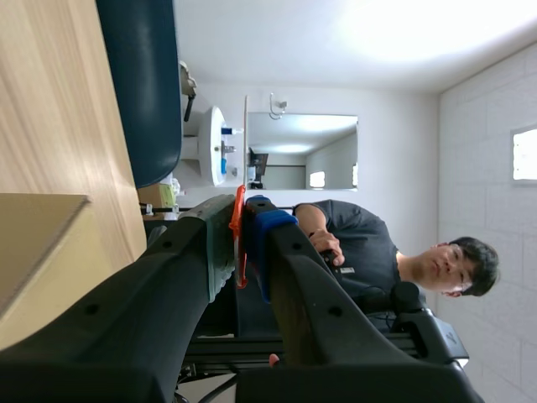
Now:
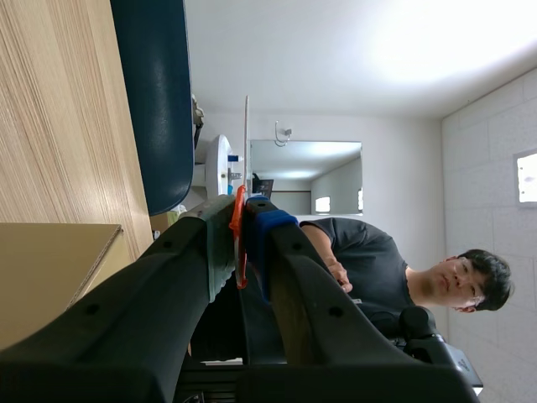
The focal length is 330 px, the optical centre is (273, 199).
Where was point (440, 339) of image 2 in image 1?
[430, 313]
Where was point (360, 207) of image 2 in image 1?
[354, 183]
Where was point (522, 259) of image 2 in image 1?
[512, 236]
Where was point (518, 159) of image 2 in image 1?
[515, 136]
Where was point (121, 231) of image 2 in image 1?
[87, 202]
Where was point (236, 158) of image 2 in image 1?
[229, 131]
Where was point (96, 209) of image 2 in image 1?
[74, 180]
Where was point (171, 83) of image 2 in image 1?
[156, 46]
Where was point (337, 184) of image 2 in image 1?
[332, 159]
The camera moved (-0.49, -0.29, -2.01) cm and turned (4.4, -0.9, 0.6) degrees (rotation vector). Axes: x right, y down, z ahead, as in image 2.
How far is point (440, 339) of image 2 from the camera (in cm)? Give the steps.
In image 1: (430, 313)
Lens distortion: small
With the camera's turn undone = (430, 313) rotated by (-4.4, 0.9, -0.6) degrees = (443, 341)
Parallax in x = 443 − 440 = 3 px, too small to triangulate
Estimated depth ≈ 90.1 cm
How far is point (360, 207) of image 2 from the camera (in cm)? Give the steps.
In image 1: (354, 183)
Lens distortion: small
With the camera's turn undone = (354, 183) rotated by (-4.4, 0.9, -0.6) degrees = (359, 207)
Parallax in x = 359 − 360 = -1 px, too small to triangulate
Estimated depth ≈ 275.7 cm
